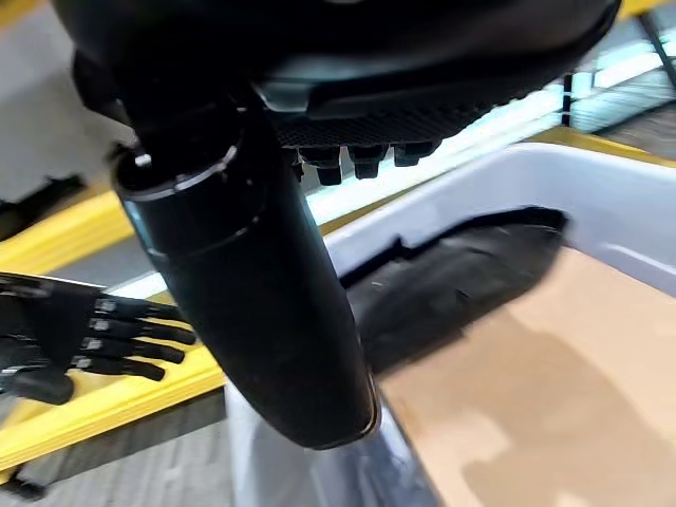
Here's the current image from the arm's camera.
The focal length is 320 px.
- How far is point 115,352 to point 536,391, in mm? Format: JSON
- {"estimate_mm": 356}
- So how far away from us is point 340,428 in this picture, in mm? Format: JSON
- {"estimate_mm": 78}
- how much further back is point 108,465 compared to point 115,352
In mm, please. Format: JSON
- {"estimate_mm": 529}
- I need the actual distance from point 108,465 to point 477,487, not the on-screen one. In mm, please. Format: JSON
- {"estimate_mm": 996}
- How far does the camera sit from point 578,301, in mm? Format: JSON
- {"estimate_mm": 274}
